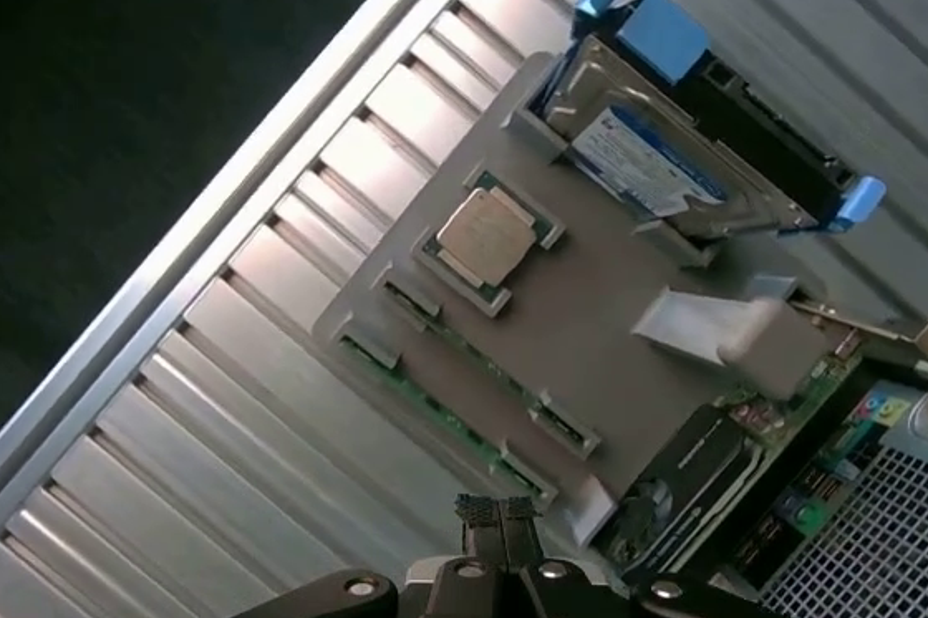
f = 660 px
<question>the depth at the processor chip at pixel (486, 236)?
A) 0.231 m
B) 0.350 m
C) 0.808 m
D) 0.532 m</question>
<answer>B) 0.350 m</answer>
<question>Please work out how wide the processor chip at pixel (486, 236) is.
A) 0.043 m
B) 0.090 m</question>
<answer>A) 0.043 m</answer>
